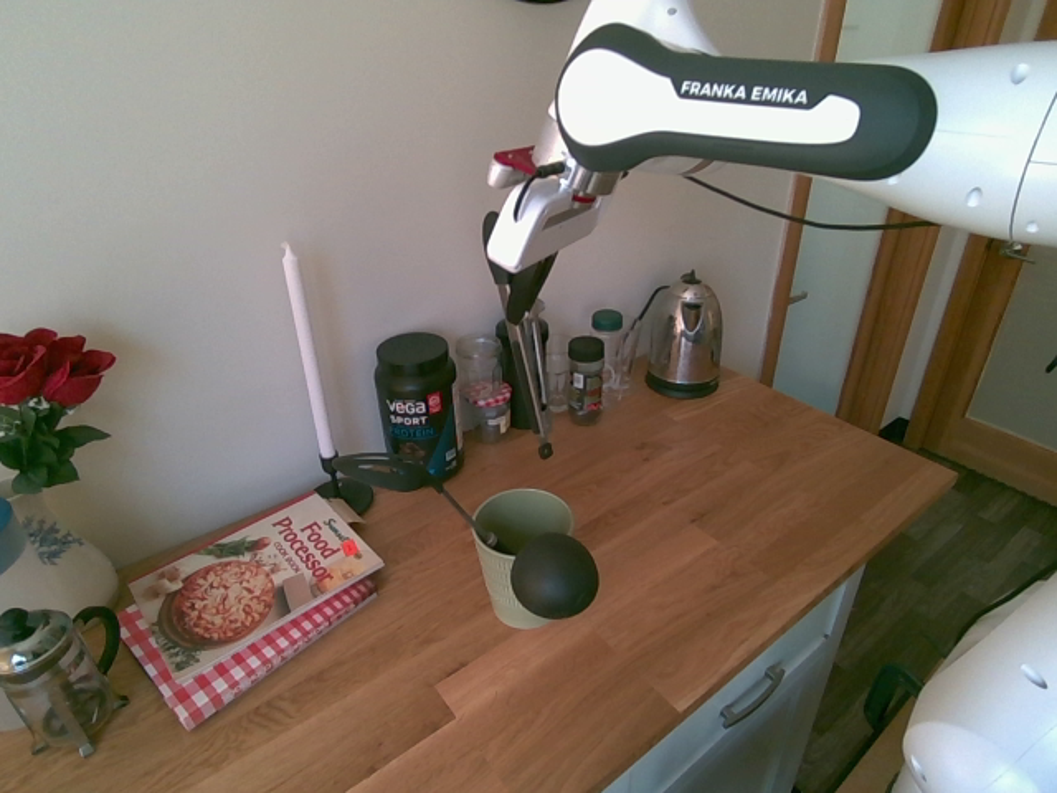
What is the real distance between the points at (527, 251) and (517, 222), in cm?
3.4
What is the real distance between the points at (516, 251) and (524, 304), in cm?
12.7
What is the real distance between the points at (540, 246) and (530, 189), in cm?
7.2
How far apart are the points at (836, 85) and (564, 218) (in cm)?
30.5
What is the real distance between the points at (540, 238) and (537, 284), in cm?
9.8
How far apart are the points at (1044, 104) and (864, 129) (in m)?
0.087
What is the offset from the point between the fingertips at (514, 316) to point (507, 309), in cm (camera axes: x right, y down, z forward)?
-0.7, -0.6, -0.9
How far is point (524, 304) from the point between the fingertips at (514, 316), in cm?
3.0
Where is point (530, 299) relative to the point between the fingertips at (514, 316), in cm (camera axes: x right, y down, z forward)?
1.9, -1.6, -2.1
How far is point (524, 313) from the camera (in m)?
0.734
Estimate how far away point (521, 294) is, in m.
0.717
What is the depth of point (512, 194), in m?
0.586
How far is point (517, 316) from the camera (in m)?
0.736
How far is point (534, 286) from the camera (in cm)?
71.1
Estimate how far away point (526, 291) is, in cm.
71.1
